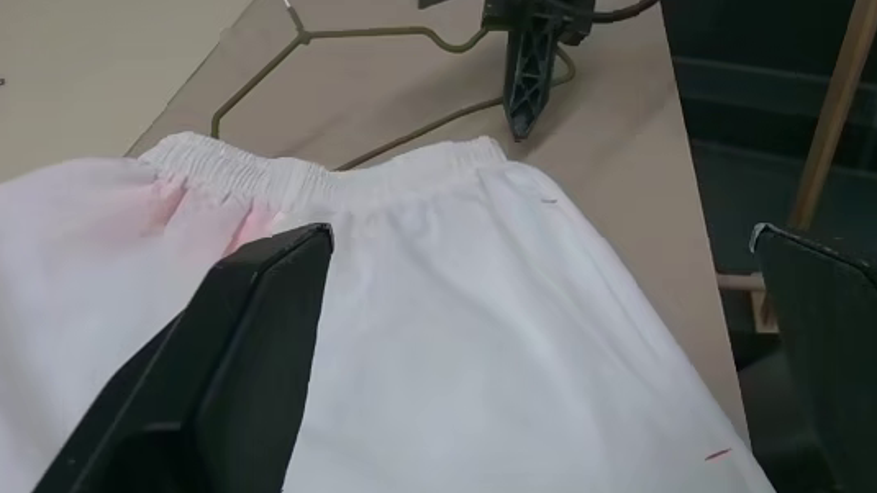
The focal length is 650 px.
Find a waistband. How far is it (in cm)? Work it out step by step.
Pixel: (199, 161)
Edges: (157, 170), (469, 175)
Apparent size = √((469 − 157)² + (175 − 170)²) = 312 px
Physical size ≈ 20.0 cm
Distance from the camera = focal length × physical size ÷ apparent size = 650 × 20.0 ÷ 312 = 41.7 cm
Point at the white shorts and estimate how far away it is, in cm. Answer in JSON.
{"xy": [508, 420], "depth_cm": 27.9}
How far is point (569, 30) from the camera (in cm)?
41.3
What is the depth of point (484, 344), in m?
0.308
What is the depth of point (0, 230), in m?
0.377
